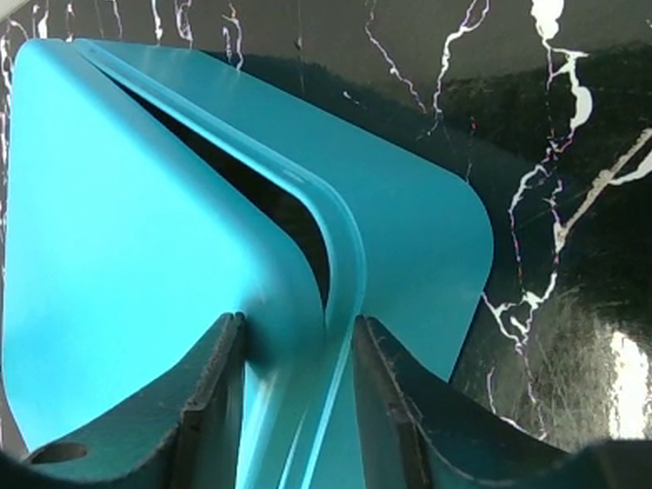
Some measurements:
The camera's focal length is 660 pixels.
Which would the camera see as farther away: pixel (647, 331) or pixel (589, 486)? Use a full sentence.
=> Between pixel (647, 331) and pixel (589, 486), the more distant from the lens is pixel (647, 331).
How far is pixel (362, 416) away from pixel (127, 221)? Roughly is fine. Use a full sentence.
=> Measured in 3D, the distance from pixel (362, 416) to pixel (127, 221) is 10 centimeters.
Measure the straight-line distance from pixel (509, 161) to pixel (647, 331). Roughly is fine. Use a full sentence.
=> As the crow flies, pixel (509, 161) to pixel (647, 331) is 5 centimeters.
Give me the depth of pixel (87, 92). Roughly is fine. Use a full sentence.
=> The camera's distance to pixel (87, 92) comes out to 21 centimeters.
